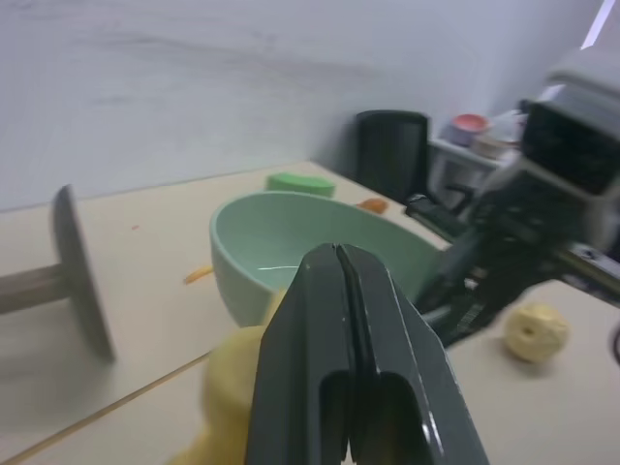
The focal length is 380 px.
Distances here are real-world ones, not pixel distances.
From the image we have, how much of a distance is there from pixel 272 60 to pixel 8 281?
630mm

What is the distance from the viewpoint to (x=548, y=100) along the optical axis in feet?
0.490

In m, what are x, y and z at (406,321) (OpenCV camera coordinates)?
(0.017, 0.015, 0.066)

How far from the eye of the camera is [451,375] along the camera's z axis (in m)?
0.061

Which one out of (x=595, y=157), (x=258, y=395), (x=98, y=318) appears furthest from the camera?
(x=98, y=318)

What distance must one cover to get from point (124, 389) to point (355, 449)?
1.047 feet

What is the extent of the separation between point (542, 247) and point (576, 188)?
1.15 inches

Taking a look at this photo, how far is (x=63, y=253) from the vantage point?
0.955ft

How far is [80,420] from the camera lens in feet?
0.960

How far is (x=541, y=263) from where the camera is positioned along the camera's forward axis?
175mm

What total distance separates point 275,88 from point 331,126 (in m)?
0.193

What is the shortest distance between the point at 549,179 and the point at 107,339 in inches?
12.10

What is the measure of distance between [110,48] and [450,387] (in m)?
0.665

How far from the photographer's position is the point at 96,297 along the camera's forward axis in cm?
27.9

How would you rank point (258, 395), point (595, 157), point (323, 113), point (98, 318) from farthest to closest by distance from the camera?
point (323, 113) → point (98, 318) → point (595, 157) → point (258, 395)

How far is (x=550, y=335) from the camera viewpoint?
0.425m

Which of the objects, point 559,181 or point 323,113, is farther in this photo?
point 323,113

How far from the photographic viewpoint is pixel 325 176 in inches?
34.81

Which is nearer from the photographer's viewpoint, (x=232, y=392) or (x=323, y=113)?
(x=232, y=392)

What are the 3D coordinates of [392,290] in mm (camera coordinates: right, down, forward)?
(16, 11, 72)

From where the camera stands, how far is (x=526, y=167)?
17.3 cm

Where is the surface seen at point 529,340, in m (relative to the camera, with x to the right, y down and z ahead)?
(0.251, 0.122, 0.432)
